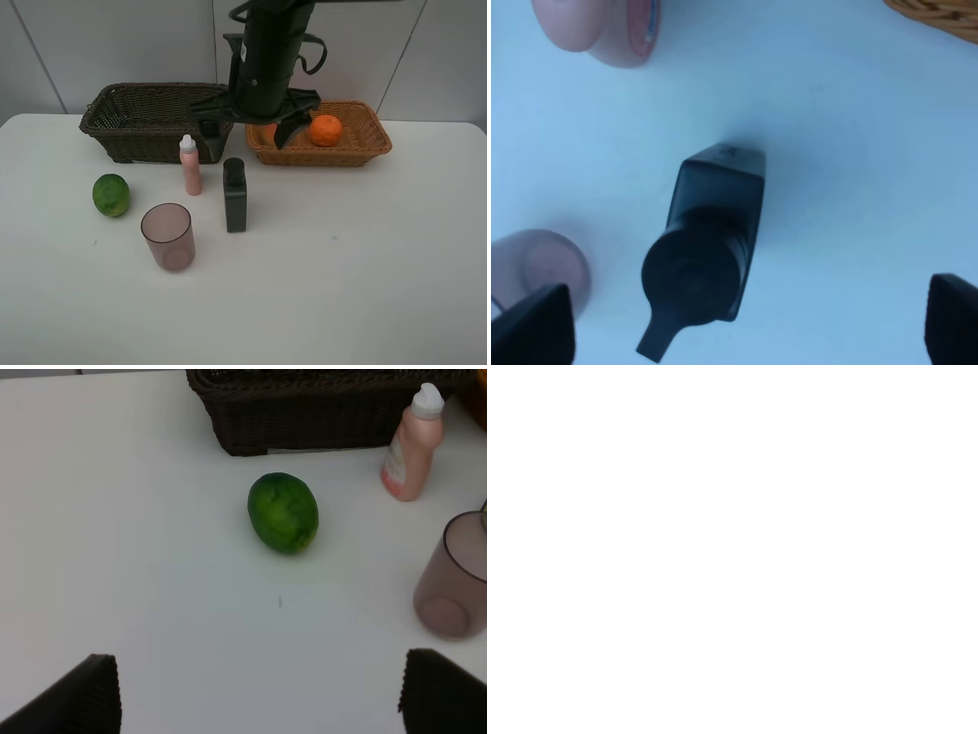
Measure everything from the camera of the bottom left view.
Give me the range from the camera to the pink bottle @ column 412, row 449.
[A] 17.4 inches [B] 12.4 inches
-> A
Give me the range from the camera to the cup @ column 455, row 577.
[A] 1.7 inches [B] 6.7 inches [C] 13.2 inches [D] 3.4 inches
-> C
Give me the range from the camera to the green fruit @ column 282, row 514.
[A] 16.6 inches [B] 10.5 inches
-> A
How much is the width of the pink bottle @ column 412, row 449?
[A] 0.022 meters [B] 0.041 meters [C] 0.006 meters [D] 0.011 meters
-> B
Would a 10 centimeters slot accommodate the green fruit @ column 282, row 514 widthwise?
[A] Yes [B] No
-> A
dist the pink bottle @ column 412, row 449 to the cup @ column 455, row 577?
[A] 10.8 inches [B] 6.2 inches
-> B
